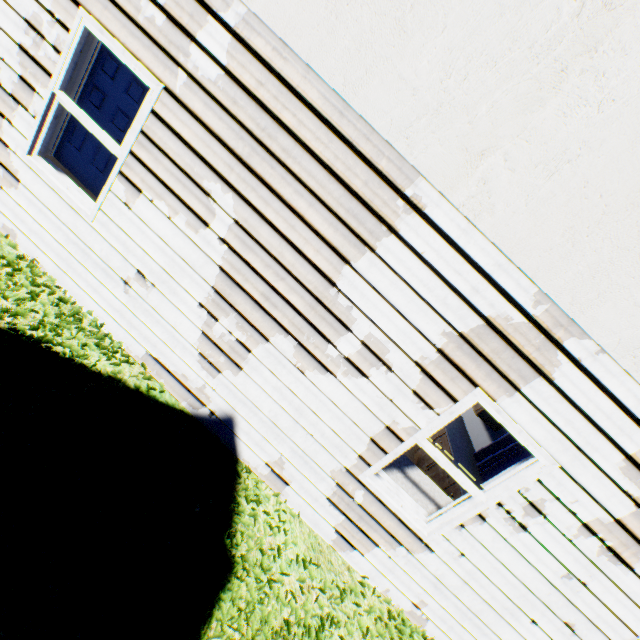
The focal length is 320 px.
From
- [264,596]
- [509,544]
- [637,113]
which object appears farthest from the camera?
[509,544]

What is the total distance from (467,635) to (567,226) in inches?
178

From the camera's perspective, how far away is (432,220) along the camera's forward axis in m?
2.69

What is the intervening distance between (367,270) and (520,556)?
332 cm

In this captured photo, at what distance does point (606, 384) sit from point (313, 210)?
2.91 metres

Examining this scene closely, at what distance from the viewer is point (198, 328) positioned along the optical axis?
3.48 meters

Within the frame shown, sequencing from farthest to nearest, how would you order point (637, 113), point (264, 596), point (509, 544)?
1. point (509, 544)
2. point (264, 596)
3. point (637, 113)

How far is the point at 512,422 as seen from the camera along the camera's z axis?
2941 millimetres

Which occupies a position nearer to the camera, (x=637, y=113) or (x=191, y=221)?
(x=637, y=113)

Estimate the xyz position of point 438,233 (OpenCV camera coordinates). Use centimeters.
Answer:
(100, -73, 270)

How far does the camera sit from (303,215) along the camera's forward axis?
9.59ft

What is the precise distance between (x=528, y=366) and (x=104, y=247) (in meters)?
4.41

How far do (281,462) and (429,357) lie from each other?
2.07 metres

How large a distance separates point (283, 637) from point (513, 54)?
496 cm

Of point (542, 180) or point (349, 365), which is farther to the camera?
point (349, 365)

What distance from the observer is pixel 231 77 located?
2770 mm

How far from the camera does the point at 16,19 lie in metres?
3.08

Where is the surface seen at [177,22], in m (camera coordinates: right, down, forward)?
(-1.23, -2.57, 2.76)

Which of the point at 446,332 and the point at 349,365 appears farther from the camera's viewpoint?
the point at 349,365

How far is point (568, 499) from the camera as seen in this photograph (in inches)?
119

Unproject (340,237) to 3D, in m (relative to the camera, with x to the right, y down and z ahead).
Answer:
(0.19, -0.75, 2.90)

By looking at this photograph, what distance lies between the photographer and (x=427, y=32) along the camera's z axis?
7.80 feet

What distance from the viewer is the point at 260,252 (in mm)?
3105
